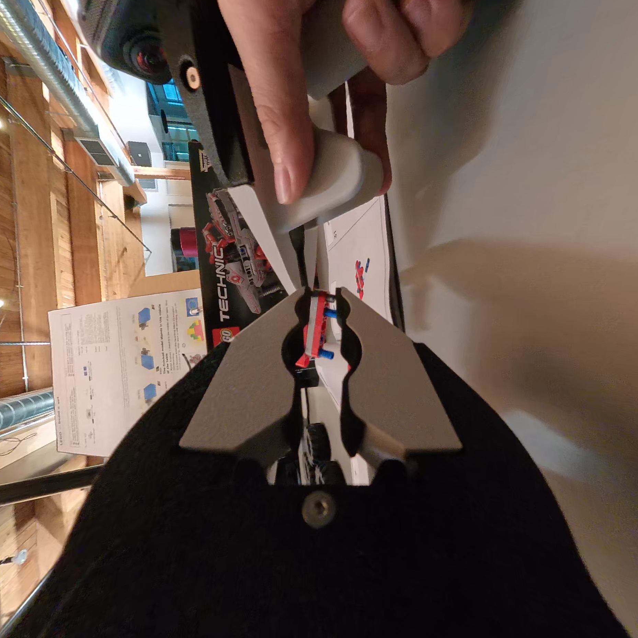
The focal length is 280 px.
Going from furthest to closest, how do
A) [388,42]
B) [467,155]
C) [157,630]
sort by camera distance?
[467,155] > [388,42] > [157,630]

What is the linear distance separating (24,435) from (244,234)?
363.8cm

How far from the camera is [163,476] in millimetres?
59

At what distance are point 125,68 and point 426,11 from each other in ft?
0.528

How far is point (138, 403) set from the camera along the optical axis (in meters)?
0.488

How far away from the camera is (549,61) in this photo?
86 mm

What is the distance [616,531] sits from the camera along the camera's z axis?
8.1cm

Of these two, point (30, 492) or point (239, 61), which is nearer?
point (239, 61)

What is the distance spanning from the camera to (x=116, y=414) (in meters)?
0.503

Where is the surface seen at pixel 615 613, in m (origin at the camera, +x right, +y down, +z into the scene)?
(0.090, 0.089, 0.082)

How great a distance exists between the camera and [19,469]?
2508mm

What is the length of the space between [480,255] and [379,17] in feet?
0.294

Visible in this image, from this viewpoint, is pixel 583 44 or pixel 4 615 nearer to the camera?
pixel 583 44

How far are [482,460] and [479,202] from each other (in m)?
0.101

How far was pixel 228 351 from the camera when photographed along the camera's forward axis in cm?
9.2

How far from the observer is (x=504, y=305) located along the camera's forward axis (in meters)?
0.109

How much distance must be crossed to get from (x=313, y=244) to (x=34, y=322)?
16.138 feet

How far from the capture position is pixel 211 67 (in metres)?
0.099

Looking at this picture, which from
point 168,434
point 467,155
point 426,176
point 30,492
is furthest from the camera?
point 30,492

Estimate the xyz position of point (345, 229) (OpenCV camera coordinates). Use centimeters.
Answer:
(2.5, -8.1, 25.0)

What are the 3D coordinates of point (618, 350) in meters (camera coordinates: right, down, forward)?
(0.084, 0.009, 0.076)

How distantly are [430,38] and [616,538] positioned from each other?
0.170 meters
